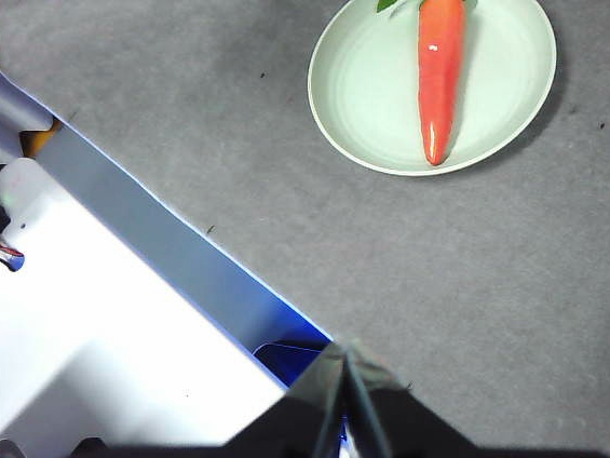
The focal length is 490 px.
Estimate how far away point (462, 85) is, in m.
0.408
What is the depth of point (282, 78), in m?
0.457
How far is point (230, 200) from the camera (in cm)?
43.1
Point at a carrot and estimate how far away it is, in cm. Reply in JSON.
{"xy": [438, 75], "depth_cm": 38.0}
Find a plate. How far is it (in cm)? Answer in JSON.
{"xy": [365, 92], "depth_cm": 42.5}
